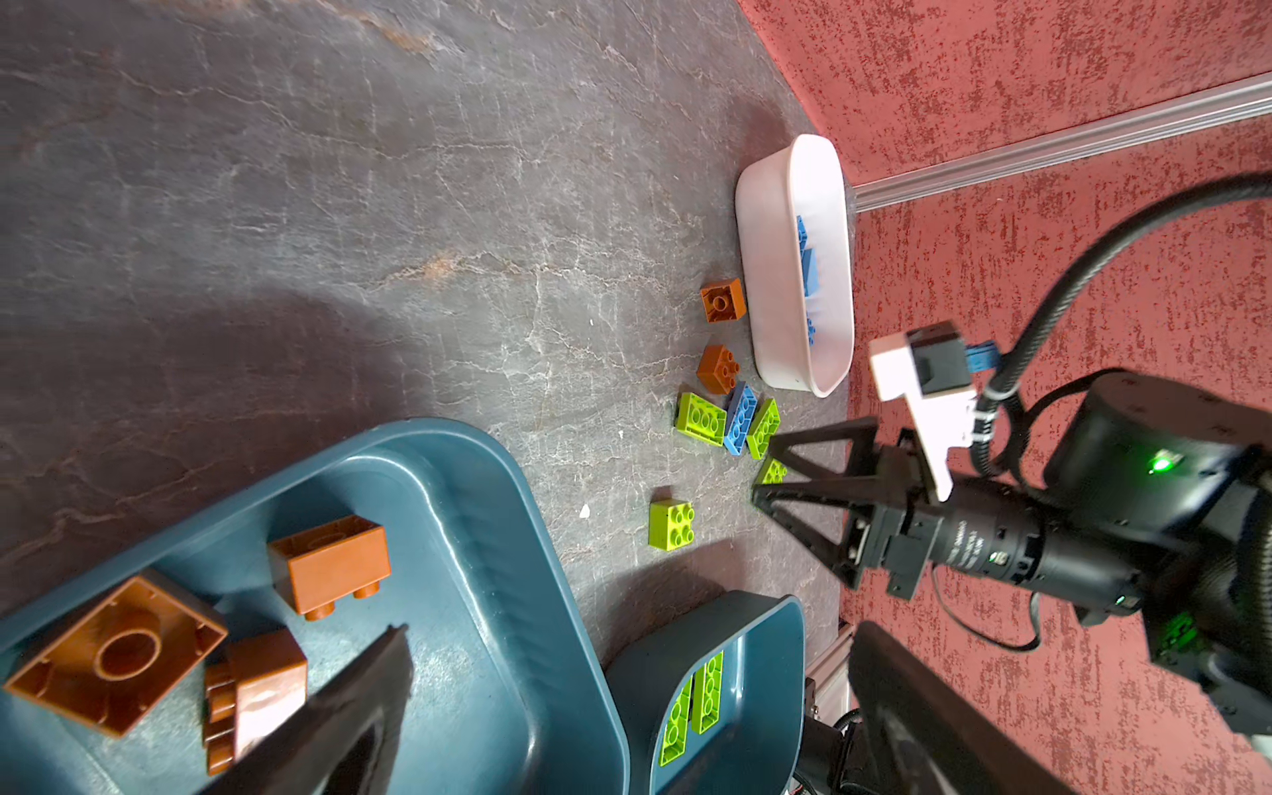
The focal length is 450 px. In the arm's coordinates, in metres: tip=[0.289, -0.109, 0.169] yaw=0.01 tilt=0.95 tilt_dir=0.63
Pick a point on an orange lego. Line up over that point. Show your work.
Orange lego: pixel (130, 647)
Going straight down, the gripper lands at: (388, 539)
Error right in the image ~ -0.067 m
Error up in the image ~ -0.018 m
Image right, in the arm's axes = (cos(yaw), sin(yaw)) = (cos(0.01), sin(0.01)) = (1.000, 0.010)
Image up, in the arm's axes = (-sin(yaw), cos(yaw)) = (-0.010, 1.000)
Move = error right * image right + error up * image up = -0.067 * (1.000, 0.010) + (-0.018) * (-0.010, 1.000) = (-0.067, -0.019) m
New position = tip + move = (0.289, -0.109) + (-0.067, -0.019) = (0.222, -0.128) m
Distance to move = sqrt((-0.067)**2 + (-0.019)**2) = 0.070 m
Lined up already (within 0.02 m)? 0.070 >= 0.02, so no
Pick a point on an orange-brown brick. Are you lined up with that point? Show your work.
Orange-brown brick: pixel (717, 368)
Going straight down, the gripper lands at: (388, 539)
Error right in the image ~ 0.285 m
Error up in the image ~ 0.081 m
Image right, in the arm's axes = (cos(yaw), sin(yaw)) = (cos(0.01), sin(0.01)) = (1.000, 0.010)
Image up, in the arm's axes = (-sin(yaw), cos(yaw)) = (-0.010, 1.000)
Move = error right * image right + error up * image up = 0.285 * (1.000, 0.010) + 0.081 * (-0.010, 1.000) = (0.284, 0.084) m
New position = tip + move = (0.289, -0.109) + (0.284, 0.084) = (0.573, -0.025) m
Distance to move = sqrt(0.284**2 + 0.084**2) = 0.296 m
Lined up (within 0.02 m)? 0.296 >= 0.02, so no
